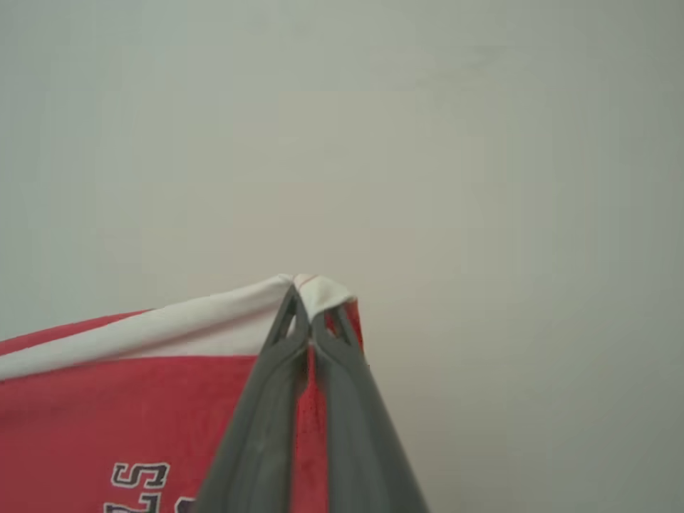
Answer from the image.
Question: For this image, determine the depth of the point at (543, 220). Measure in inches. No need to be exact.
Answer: 12 in

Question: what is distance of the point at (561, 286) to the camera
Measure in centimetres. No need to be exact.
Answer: 30 cm

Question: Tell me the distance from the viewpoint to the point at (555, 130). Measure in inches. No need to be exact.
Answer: 12 in

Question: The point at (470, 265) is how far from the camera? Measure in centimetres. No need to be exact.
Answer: 32 cm

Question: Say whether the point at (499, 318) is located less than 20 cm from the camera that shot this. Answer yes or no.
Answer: No

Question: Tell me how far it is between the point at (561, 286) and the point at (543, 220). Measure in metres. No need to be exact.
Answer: 0.06 m

